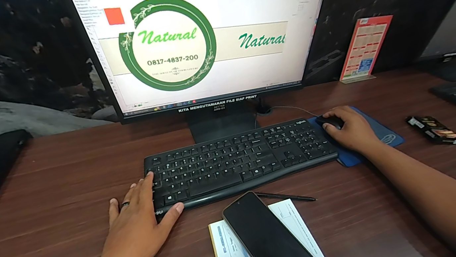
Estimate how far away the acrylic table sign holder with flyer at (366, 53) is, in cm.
70.9
